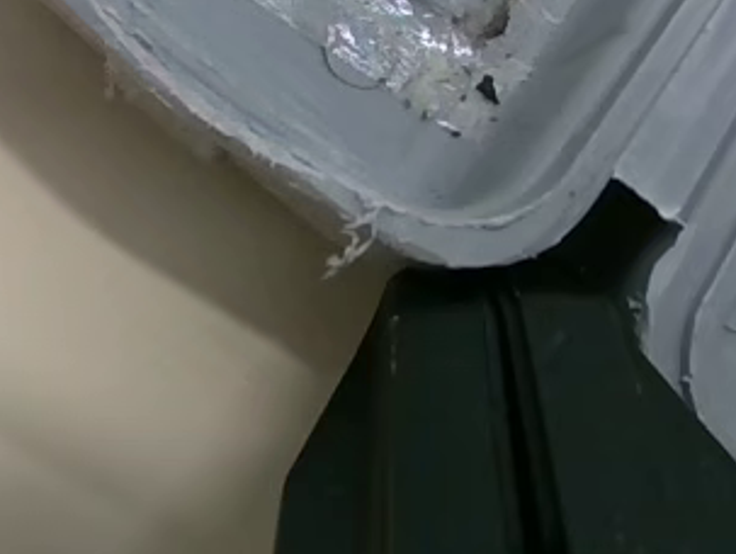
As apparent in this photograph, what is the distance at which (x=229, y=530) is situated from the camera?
9.5cm

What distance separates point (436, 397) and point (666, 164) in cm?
3.5

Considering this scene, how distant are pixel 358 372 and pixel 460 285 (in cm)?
1.1

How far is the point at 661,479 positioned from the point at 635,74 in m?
0.042

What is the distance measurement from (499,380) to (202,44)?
0.147 feet

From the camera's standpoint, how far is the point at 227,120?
0.249 ft

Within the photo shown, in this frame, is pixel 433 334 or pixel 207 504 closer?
pixel 433 334

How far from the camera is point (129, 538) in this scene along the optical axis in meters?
0.093

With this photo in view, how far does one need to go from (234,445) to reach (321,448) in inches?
1.04

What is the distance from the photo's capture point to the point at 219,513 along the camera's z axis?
0.095 meters

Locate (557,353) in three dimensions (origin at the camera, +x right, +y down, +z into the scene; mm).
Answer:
(14, 6, 70)

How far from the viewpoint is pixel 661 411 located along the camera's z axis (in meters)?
0.067

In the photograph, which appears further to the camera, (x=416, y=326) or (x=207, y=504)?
(x=207, y=504)

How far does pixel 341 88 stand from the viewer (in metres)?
0.095

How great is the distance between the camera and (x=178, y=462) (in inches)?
3.73

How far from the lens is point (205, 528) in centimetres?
9.5

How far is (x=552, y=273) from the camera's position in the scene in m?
0.082

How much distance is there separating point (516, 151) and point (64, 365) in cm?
4.8

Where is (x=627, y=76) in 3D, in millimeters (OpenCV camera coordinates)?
(24, -19, 88)

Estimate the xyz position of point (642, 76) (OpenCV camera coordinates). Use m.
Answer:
(0.026, -0.019, 0.088)

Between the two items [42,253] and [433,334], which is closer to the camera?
[433,334]
